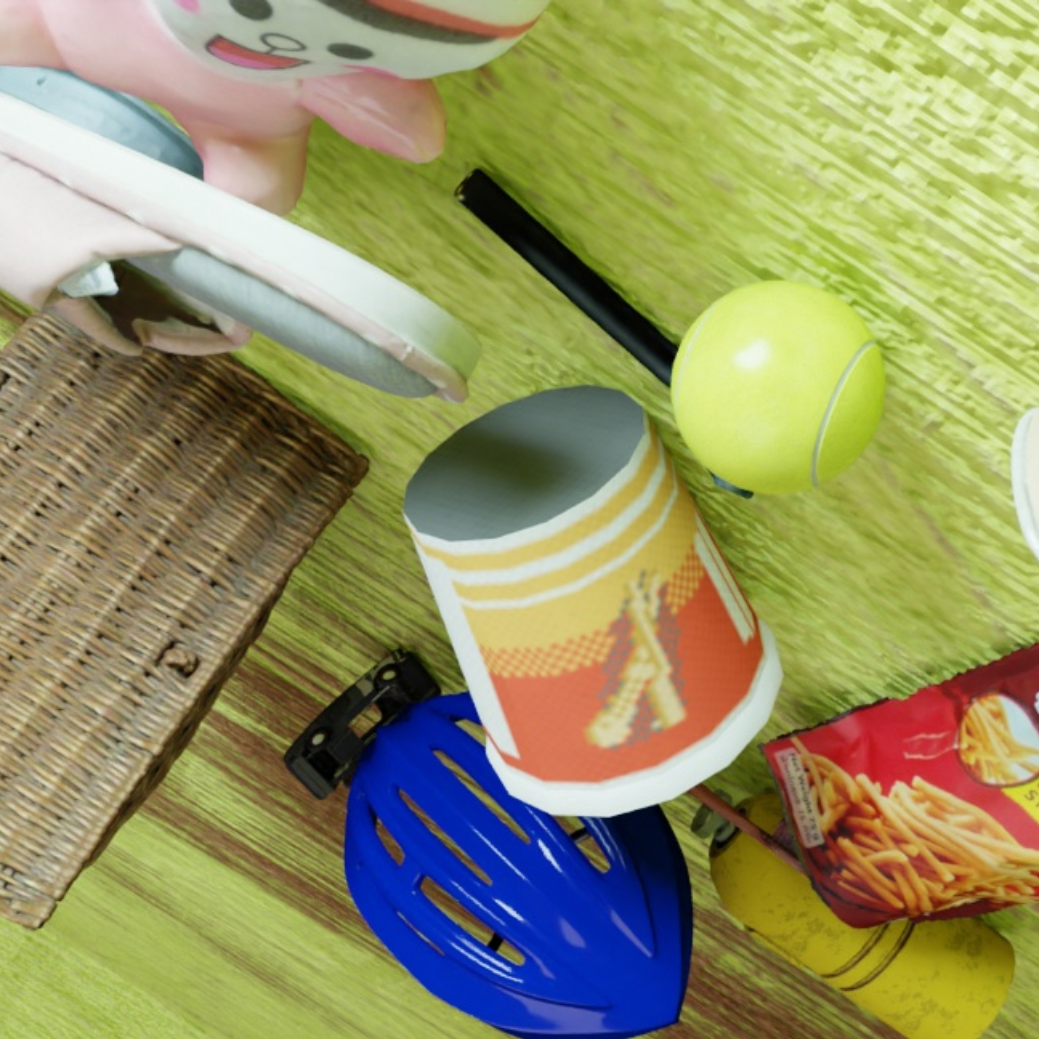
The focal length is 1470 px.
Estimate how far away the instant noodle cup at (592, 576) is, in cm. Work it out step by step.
Edges: (491, 409), (685, 793)
Physical size ~ 16.4 cm
Apparent size = sqrt((685 - 491)**2 + (793 - 409)**2) = 430 px
Depth = focal length * physical size / apparent size = 1470 * 16.4 / 430 = 56.1 cm
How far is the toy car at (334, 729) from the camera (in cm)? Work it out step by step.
Edges: (296, 778), (421, 660)
Physical size ~ 9.6 cm
Apparent size = sqrt((421 - 296)**2 + (778 - 660)**2) = 172 px
Depth = focal length * physical size / apparent size = 1470 * 9.6 / 172 = 82.0 cm
